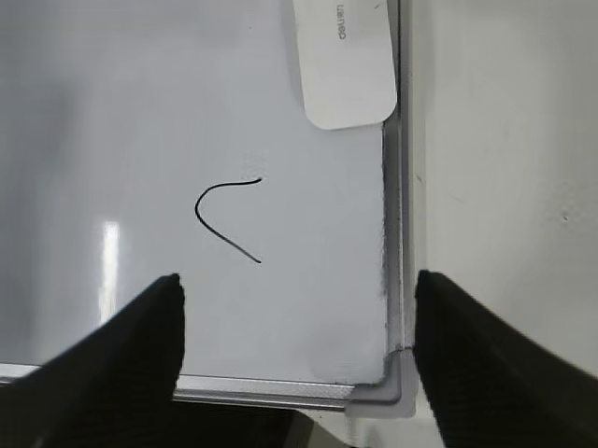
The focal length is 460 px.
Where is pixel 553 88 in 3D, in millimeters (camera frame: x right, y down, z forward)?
(168, -79, 308)

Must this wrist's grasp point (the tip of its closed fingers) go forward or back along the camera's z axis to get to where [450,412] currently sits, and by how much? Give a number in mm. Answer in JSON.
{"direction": "back", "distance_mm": 24}

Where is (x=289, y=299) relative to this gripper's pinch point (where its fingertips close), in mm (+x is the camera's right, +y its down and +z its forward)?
(-8, 41, 208)

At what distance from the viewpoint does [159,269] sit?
0.348 meters

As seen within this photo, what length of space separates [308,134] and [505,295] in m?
0.174

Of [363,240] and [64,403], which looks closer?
[64,403]

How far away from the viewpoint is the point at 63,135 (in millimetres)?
366

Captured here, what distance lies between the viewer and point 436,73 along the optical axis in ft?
1.052

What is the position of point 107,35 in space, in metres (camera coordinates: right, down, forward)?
(-0.150, -0.133, 0.359)

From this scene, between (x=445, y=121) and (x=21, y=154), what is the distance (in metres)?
0.330

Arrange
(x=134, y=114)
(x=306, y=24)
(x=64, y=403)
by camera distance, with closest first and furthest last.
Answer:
1. (x=64, y=403)
2. (x=306, y=24)
3. (x=134, y=114)

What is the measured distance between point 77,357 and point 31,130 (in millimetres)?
352

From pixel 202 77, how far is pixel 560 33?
25.0 cm

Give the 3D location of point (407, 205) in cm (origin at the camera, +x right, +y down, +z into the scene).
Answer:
(7.4, -0.1, 32.0)

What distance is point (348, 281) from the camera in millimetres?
321

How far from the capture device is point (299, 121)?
33.1 cm

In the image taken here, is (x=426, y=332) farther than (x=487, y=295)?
No

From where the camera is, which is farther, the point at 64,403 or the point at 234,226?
the point at 234,226

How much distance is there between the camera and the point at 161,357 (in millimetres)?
103

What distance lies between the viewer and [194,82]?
1.135 ft

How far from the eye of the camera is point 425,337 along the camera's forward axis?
4.35 inches

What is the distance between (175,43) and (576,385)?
1.133 feet

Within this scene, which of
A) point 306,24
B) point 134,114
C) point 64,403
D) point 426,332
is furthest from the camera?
point 134,114

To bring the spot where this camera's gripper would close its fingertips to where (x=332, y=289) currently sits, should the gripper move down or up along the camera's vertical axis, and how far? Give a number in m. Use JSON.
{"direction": "down", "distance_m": 0.033}

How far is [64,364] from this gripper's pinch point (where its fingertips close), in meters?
0.058

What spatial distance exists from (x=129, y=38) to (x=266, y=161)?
0.479ft

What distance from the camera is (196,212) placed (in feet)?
1.129
